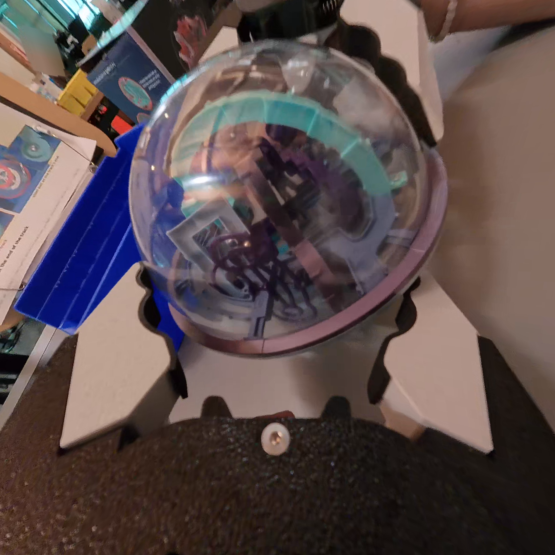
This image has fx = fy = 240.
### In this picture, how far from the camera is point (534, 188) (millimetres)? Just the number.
152

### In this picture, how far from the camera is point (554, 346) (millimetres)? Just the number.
121

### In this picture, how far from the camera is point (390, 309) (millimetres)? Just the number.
168

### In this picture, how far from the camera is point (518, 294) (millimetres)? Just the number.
136

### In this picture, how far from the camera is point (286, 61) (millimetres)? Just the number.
92

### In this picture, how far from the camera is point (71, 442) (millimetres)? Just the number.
53

